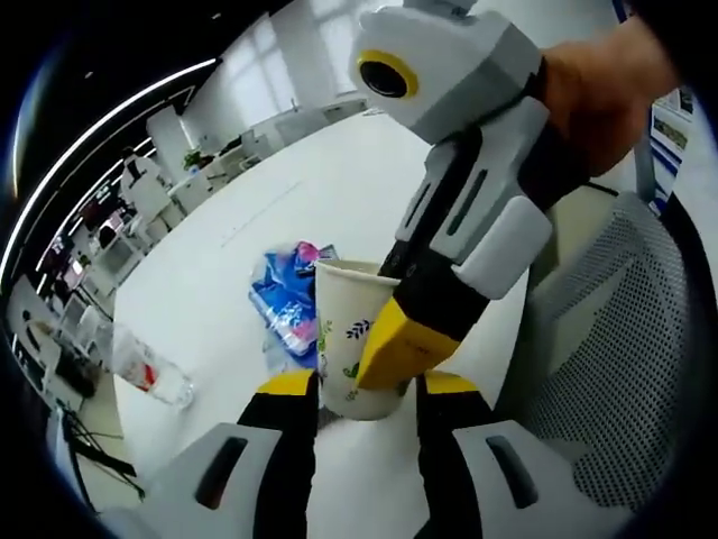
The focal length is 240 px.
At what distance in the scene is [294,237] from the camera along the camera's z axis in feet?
1.348

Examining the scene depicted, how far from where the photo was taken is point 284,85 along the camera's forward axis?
2523 mm

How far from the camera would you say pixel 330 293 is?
10.3cm

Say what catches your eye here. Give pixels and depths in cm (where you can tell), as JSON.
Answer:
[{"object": "blue snack packet", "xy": [286, 298], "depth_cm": 27.0}, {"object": "white paper cup", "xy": [342, 337], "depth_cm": 10.2}, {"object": "white table", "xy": [258, 213], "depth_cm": 54.1}, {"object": "clear plastic bottle", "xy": [152, 371]}, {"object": "grey mesh chair", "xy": [628, 337]}]

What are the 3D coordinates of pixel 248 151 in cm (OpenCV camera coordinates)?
(-163.2, -161.3, 270.2)

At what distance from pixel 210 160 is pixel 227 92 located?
1805 mm

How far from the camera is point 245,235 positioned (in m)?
0.477

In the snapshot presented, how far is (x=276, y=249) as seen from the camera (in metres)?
0.293

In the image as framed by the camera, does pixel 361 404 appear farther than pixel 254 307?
No

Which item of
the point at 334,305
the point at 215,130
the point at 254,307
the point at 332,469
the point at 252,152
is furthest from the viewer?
the point at 215,130

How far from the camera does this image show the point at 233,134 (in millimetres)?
3670

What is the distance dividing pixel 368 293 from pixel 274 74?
3925mm

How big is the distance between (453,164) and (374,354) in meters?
0.088

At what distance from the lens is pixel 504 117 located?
2.41 inches

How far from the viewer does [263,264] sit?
0.286 m

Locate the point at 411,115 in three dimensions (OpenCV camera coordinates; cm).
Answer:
(2.1, -7.3, 9.6)

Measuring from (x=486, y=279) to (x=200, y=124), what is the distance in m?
6.595
